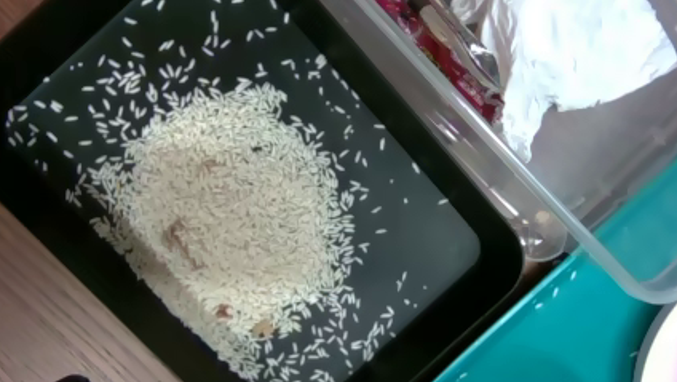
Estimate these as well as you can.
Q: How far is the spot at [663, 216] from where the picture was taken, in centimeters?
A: The spot at [663, 216] sits about 32.6cm away.
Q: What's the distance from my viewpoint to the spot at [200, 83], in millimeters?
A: The camera is 305mm from the spot at [200, 83].
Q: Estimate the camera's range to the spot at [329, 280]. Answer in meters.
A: I'd say 0.316m.
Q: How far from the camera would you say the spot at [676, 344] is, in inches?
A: Depth: 12.6in.
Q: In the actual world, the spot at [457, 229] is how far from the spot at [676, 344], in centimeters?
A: My estimate is 16.0cm.
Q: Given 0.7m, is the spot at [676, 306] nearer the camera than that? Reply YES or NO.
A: YES
